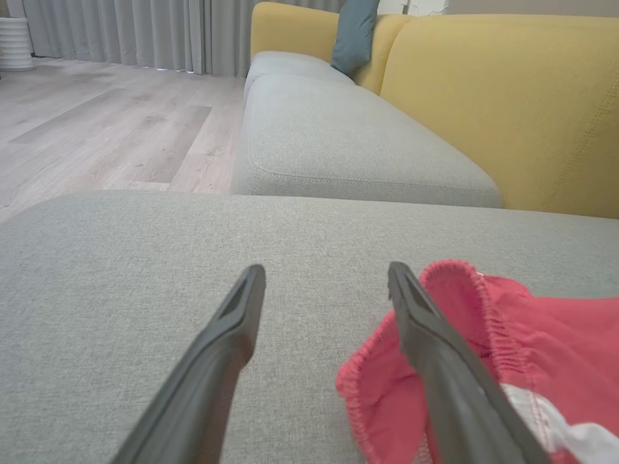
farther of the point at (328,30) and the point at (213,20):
the point at (213,20)
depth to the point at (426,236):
346 millimetres
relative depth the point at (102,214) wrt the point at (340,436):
171 millimetres
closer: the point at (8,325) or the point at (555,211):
the point at (8,325)
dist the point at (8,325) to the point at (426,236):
363 millimetres
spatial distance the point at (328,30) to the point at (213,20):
1351 millimetres
